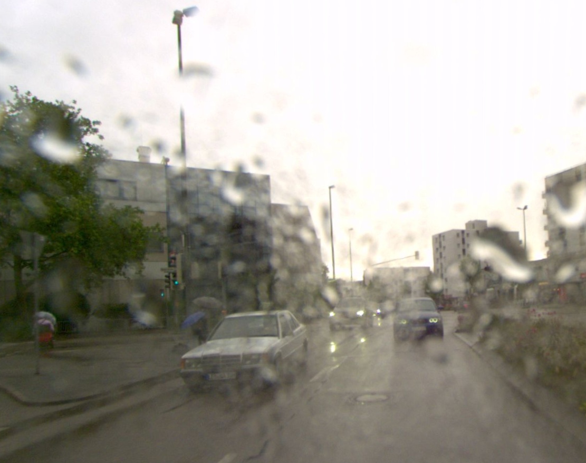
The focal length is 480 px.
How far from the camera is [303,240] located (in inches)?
2594

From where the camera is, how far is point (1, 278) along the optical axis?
44.1 metres

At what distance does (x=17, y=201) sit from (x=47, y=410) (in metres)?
24.2

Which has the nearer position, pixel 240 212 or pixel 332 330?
pixel 332 330

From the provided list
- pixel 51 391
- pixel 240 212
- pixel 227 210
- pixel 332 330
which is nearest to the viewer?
pixel 51 391

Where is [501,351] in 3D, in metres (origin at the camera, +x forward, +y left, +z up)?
(8.31, -3.97, -2.24)

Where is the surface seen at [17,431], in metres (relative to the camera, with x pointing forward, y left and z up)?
(7.60, 3.83, -2.92)

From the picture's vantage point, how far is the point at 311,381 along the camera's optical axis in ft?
31.1

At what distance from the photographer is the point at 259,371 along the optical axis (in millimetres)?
8315

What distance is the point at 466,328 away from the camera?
1702cm

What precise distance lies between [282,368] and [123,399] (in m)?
3.00

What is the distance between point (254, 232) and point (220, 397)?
141ft

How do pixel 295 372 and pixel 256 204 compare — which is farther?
pixel 256 204

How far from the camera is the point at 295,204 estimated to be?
2611 inches

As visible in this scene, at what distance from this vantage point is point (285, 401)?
7757mm

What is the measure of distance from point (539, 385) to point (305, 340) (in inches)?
238

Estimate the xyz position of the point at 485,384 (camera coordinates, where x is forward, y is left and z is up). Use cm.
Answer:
(776, -343, -267)

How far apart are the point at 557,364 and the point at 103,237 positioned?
30.9 m

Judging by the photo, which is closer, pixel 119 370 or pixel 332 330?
pixel 119 370

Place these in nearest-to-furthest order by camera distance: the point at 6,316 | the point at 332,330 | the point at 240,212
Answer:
1. the point at 332,330
2. the point at 6,316
3. the point at 240,212

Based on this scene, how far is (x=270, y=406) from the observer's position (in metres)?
7.51

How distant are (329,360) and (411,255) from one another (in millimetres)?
39597

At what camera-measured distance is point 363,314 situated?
78.4 feet
